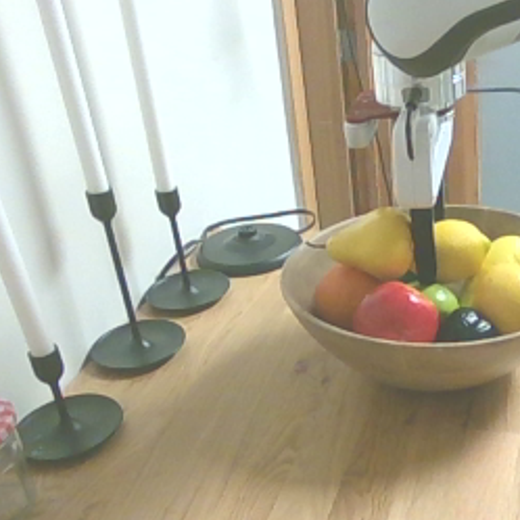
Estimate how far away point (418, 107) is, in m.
0.750
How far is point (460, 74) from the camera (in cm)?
75.9
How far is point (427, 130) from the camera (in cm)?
71.7
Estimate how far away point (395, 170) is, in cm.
72.9
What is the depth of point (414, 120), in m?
0.724
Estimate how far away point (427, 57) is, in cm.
61.5
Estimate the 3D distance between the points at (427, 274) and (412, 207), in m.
0.081
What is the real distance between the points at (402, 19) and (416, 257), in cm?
27.0
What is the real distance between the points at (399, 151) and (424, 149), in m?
0.022
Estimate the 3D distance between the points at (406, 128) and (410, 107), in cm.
2.0
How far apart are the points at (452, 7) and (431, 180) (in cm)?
17.6
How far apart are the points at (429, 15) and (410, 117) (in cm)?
12.4
